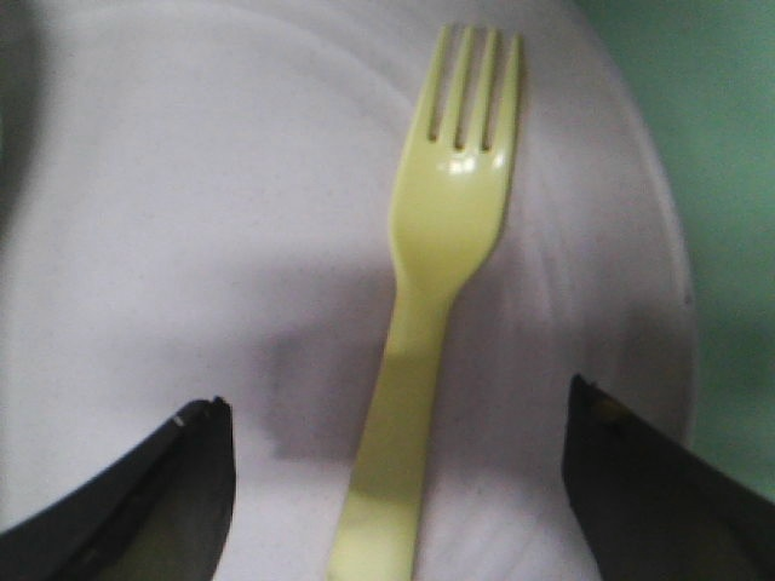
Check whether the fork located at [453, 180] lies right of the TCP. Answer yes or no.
Yes
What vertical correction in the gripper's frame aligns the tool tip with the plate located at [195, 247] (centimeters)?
2.7 cm up
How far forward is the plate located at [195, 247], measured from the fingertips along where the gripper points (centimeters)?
3.8 cm
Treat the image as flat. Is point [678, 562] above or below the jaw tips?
Below
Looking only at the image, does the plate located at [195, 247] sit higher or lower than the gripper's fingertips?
Higher
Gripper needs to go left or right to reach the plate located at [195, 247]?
Left
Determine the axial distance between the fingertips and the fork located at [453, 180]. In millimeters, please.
32 mm
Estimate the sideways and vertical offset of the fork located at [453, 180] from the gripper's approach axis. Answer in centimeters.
1.2 cm right; 4.5 cm up
